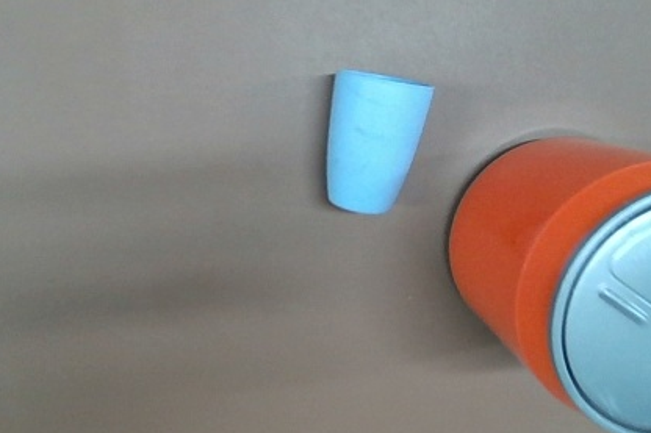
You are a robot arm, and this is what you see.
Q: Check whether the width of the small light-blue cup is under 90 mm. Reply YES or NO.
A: YES
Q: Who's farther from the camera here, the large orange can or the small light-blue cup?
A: the small light-blue cup
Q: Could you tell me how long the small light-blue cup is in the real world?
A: approximately 106 mm
